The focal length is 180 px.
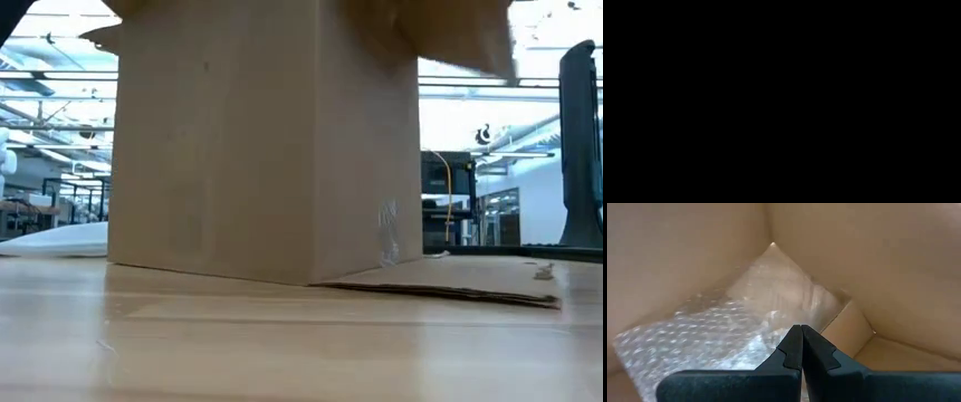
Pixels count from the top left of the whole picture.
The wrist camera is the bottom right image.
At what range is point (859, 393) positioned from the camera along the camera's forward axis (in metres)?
0.04

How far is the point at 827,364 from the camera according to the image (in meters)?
0.06

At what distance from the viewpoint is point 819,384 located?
0.07 metres

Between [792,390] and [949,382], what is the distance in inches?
1.21

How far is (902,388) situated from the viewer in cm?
3.5

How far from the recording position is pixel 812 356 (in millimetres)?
76

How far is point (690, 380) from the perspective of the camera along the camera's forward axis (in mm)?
35

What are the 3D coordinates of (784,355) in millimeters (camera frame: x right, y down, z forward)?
(0, 19, 67)

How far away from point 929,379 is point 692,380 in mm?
46

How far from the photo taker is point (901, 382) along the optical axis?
3.5 centimetres

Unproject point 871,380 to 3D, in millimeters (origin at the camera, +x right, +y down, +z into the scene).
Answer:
(17, 15, 35)

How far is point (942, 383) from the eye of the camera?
0.113 ft

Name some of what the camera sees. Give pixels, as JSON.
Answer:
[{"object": "wrap", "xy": [747, 337]}]
